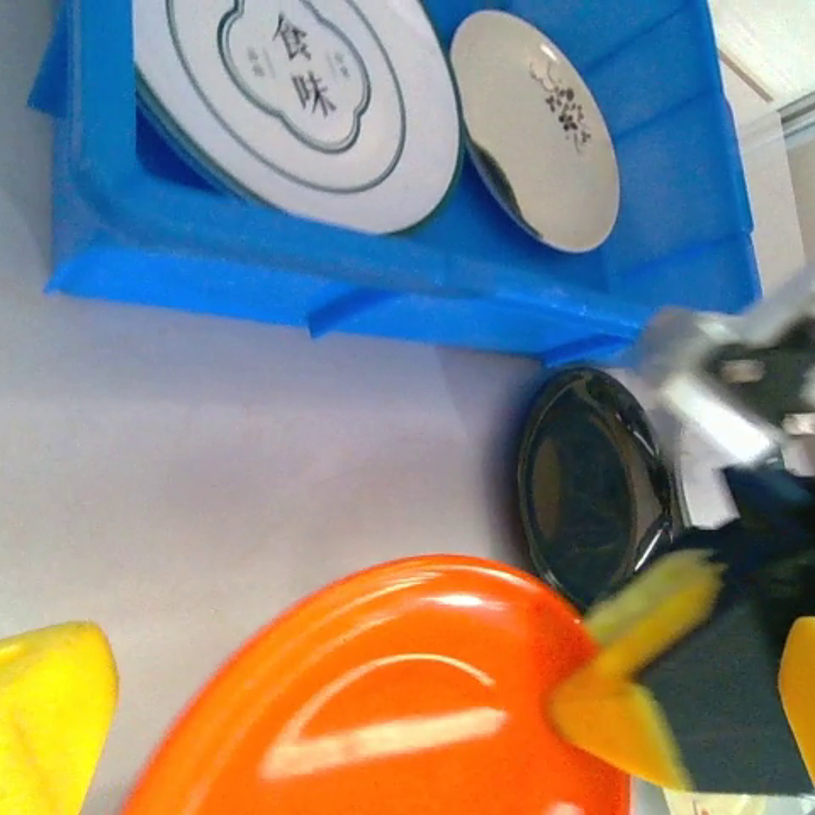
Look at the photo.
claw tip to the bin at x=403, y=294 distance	15 cm
